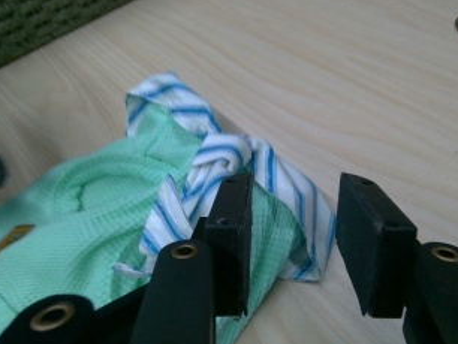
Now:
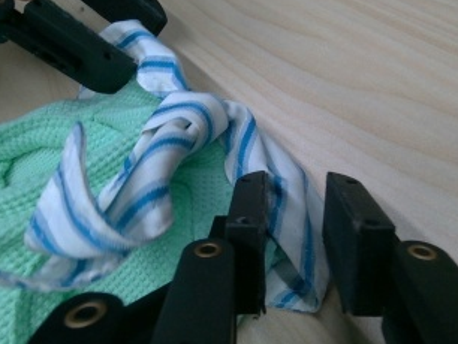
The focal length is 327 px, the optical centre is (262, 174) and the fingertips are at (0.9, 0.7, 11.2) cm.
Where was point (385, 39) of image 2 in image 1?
[361, 99]
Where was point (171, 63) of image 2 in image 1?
[206, 110]
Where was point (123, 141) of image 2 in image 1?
[175, 171]
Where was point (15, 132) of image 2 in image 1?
[87, 164]
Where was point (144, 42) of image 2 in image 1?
[180, 92]
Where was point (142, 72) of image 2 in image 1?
[183, 117]
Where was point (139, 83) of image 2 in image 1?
[181, 125]
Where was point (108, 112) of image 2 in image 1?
[158, 149]
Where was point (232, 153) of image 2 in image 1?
[258, 176]
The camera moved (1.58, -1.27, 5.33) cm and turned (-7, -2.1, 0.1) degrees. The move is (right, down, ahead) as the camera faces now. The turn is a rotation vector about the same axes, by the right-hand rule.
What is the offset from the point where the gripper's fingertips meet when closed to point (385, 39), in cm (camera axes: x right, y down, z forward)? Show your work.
Match in image 1: (361, 99)
Lens distortion: small
With the camera's turn undone = (361, 99) rotated by (7, 2.1, -0.1) degrees = (378, 54)
Shift in y = 54 - 39 = 15 px
Pixels from centre = 54 - 174 = -120 px
Depth = (focal length × move down - pixels from centre × move ahead) / shift = (327 × (-1.27) - (-120) × 5.33) / 15 = (-415.29 - (-639.6)) / 15 = 224.31 / 15 = 15.0 cm
Right of the camera = (x - centre x) × depth / focal length = (385 - 262) × 15.0 / 327 = 5.6 cm
Down from the camera = (y - centre y) × depth / focal length = (39 - 174) × 15.0 / 327 = -6.2 cm
From the fingertips = (right, down, depth) - fingertips = (5.6, -6.2, 15.0) - (0.9, 0.7, 11.2) = (4.7, -6.9, 3.8) cm
Would the fingertips close on that exact spot? no
